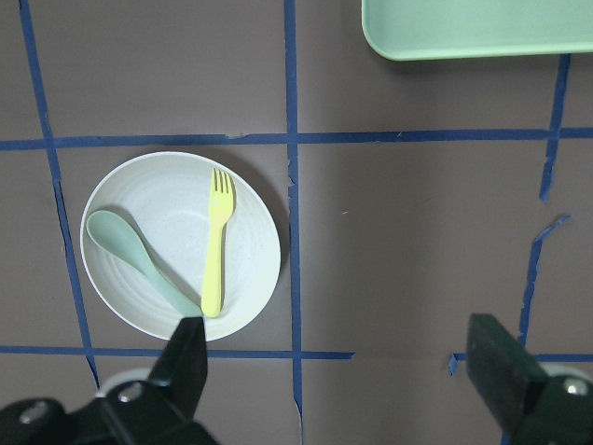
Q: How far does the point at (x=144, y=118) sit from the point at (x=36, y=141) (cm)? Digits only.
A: 11.2
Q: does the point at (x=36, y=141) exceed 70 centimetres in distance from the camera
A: No.
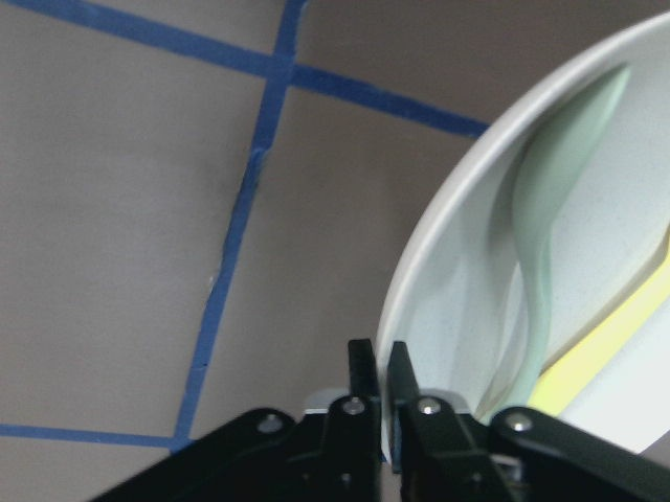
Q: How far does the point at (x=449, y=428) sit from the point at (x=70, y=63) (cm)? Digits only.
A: 20.7
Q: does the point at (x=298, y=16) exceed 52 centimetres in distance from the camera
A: No.
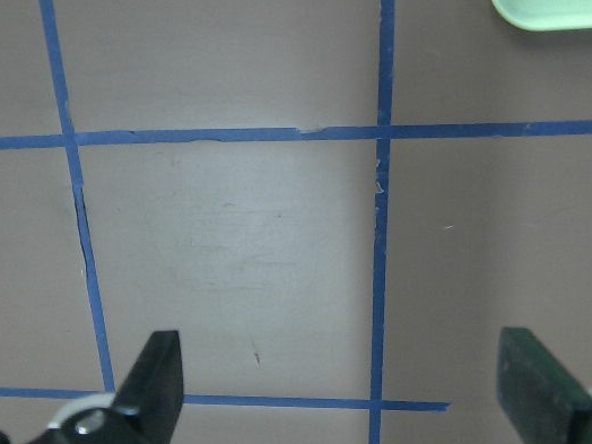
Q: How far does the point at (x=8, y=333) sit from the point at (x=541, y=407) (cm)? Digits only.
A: 47.0
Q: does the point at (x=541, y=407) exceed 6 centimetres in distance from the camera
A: Yes.
